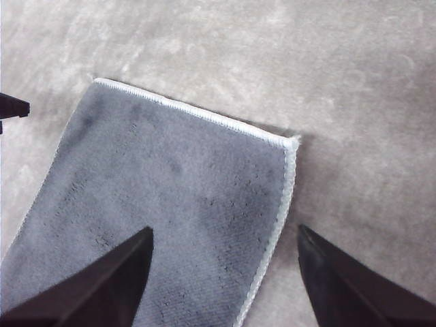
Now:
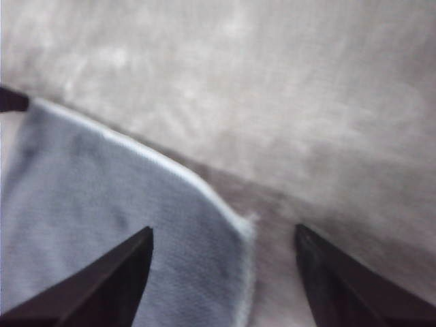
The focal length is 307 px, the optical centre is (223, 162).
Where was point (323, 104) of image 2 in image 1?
[344, 71]
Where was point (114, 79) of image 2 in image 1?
[170, 61]
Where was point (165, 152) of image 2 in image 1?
[215, 113]
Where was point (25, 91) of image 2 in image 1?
[85, 74]
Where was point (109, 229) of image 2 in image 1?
[165, 174]
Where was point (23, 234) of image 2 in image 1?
[80, 187]
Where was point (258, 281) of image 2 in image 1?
[293, 196]
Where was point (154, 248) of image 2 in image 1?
[205, 183]
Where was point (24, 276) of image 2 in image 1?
[81, 221]
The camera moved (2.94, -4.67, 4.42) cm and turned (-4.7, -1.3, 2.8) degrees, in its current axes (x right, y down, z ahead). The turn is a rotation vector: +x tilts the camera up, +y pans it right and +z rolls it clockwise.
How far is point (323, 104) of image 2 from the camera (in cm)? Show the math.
Match in image 1: (344, 71)
Lens distortion: small
Corrected for the turn = (344, 71) rotated by (4.7, 1.3, -2.8) degrees = (350, 36)
Parallax in y = 36 − 104 = -68 px
Pixels from centre = 36 − 162 = -126 px
Depth = (focal length × move down − pixels from centre × move ahead) ÷ parallax = (307 × (-4.67) − (-126) × 4.42) ÷ (-68) = (-1433.69 − (-556.92)) ÷ (-68) = -876.77 ÷ (-68) = 12.9 cm
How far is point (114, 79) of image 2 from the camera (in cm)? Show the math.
Match in image 1: (170, 61)
Lens distortion: small
Corrected for the turn = (170, 61) rotated by (4.7, 1.3, -2.8) degrees = (170, 35)
Parallax in x = 170 − 114 = 56 px
Pixels from centre = 170 − 223 = -53 px
Depth = (focal length × move right − pixels from centre × move ahead) ÷ parallax = (307 × 2.94 − (-53) × 4.42) ÷ 56 = (902.58 − (-234.26)) ÷ 56 = 1136.84 ÷ 56 = 20.3 cm
